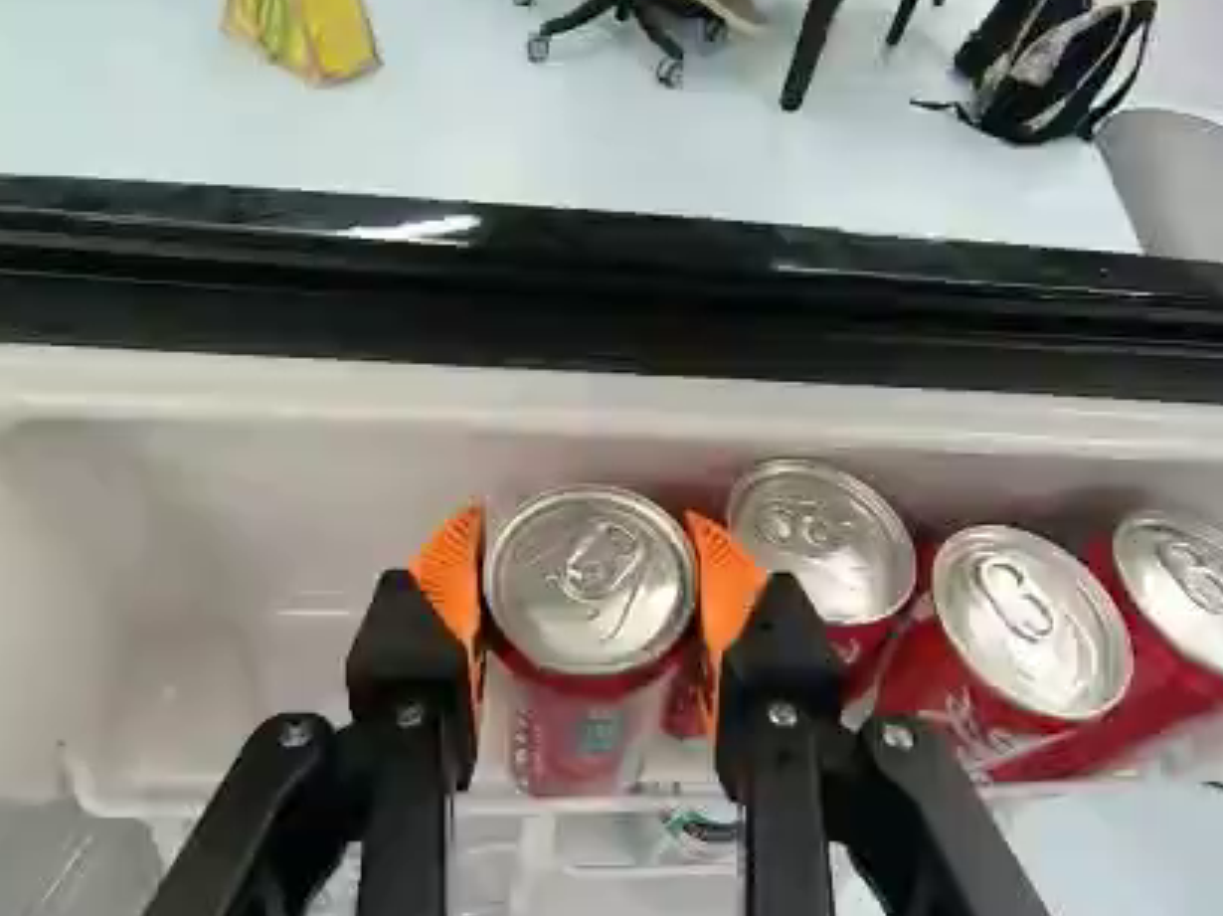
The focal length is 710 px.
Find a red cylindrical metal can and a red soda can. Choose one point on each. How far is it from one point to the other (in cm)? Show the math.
Red cylindrical metal can: at (806, 517), depth: about 19.4 cm
Red soda can: at (586, 571), depth: about 17.1 cm
Gap across the image: about 6.1 cm
Depth gap = 19.4 - 17.1 = 2.3 cm
Straight-line distance = sqrt(gap across the image^2 + depth gap^2) = sqrt(6.1^2 + 2.3^2) = 6.5 cm
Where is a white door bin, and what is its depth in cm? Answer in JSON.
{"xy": [117, 562], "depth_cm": 19.9}
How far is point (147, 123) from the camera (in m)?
1.608
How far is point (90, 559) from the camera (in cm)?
19.1
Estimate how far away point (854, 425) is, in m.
0.185
